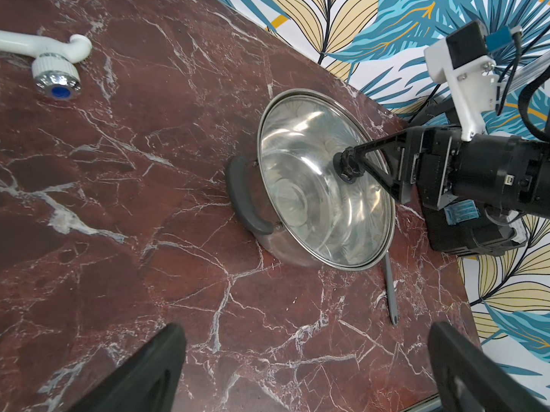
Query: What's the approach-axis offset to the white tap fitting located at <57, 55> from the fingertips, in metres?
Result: around 0.245 m
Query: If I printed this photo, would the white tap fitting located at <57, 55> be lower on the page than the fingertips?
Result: no
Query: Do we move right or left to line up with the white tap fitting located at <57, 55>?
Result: left
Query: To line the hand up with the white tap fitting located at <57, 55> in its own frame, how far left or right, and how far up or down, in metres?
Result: left by 0.269 m, up by 0.084 m
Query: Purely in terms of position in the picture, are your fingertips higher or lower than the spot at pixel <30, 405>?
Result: higher
